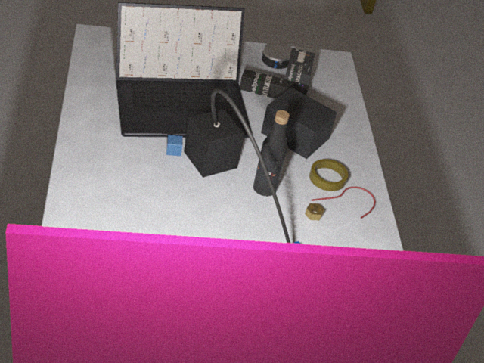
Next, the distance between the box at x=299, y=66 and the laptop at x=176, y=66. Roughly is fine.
1 foot.
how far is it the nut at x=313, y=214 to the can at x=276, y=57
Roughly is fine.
2 feet.
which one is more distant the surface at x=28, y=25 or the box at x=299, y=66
The surface at x=28, y=25.
